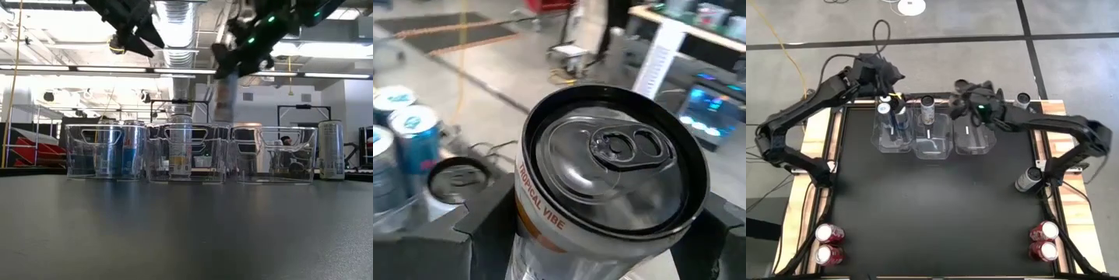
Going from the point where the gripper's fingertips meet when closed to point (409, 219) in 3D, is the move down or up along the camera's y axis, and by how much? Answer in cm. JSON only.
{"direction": "down", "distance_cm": 8.7}

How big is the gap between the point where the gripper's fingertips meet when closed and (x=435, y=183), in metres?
0.153

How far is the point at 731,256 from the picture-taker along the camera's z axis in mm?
60

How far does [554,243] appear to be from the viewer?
6.4 centimetres

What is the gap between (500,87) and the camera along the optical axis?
2370mm

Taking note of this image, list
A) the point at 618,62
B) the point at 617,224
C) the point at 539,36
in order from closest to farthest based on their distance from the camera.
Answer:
the point at 617,224 < the point at 618,62 < the point at 539,36

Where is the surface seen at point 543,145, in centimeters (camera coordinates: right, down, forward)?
(-0.4, 0.2, 6.9)

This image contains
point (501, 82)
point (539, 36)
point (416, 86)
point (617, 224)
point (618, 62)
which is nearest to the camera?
point (617, 224)

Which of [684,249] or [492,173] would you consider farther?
[492,173]

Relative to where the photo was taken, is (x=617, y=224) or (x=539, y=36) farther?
(x=539, y=36)

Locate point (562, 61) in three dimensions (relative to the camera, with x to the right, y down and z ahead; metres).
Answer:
(0.041, -0.917, 2.969)

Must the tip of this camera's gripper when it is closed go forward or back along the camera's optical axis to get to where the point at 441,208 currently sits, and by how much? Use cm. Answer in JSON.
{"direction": "forward", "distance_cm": 9.4}

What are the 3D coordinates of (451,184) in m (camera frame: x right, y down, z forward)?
(-0.092, 0.038, 0.212)

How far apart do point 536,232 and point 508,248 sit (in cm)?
3.0

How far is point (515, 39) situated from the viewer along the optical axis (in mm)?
3497

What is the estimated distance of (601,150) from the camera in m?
0.070

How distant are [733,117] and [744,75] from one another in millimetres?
544

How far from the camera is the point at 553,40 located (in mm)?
3729

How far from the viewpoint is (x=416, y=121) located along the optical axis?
29.2cm

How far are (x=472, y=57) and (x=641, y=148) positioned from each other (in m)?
2.995

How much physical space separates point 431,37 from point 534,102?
5.445 ft

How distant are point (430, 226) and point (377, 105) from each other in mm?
307

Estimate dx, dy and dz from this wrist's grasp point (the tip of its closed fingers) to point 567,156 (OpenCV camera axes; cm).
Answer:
(-0.8, -1.5, -4.2)

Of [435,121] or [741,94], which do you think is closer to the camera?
[435,121]

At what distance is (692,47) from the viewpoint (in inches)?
98.41

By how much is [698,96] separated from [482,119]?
1.836 metres

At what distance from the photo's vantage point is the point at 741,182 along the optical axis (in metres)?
1.998
